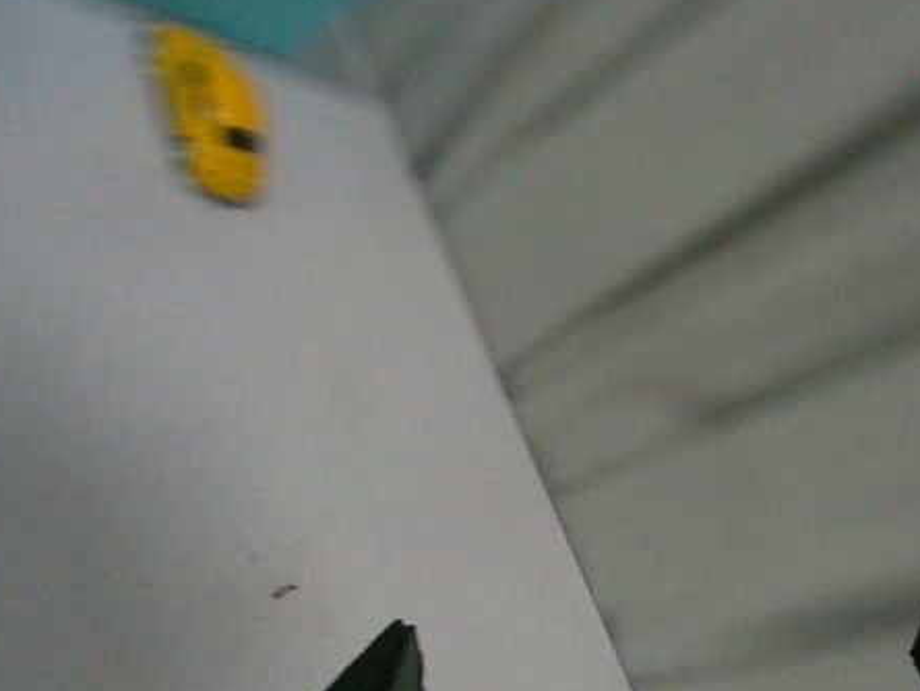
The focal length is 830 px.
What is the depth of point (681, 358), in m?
0.476
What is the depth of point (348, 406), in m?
0.434
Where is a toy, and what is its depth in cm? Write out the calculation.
Location: (211, 112)
Edge pixels: (186, 30), (244, 204)
Size in the image = √((244 - 186)² + (204 - 30)²) = 183 px
Real size ≈ 8.9 cm
Distance = focal length · real size / size in the image = 830 · 8.9 / 183 = 40.4 cm
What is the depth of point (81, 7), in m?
0.398
